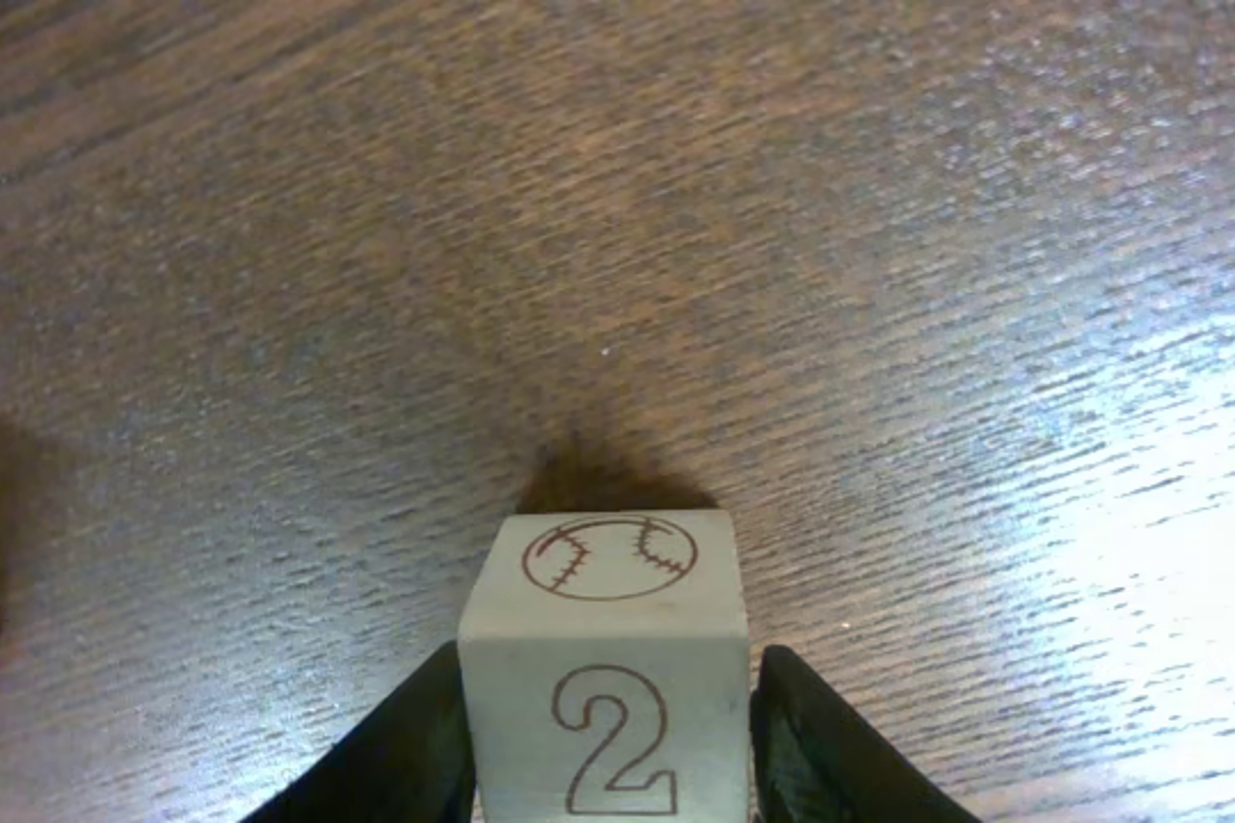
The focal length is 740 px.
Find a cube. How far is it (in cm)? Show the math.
Position in the image: (602, 636)
Opposite edges: (463, 670), (746, 665)
Apparent span = sqrt((746 - 463)^2 + (670 - 665)^2) = 283 px
Real span: about 3.0 cm
Distance from the camera = focal length * real span / apparent span = 740 * 3.0 / 283 = 7.8 cm
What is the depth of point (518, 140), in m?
0.090
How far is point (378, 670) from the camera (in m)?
0.115
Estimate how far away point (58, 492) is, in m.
0.109
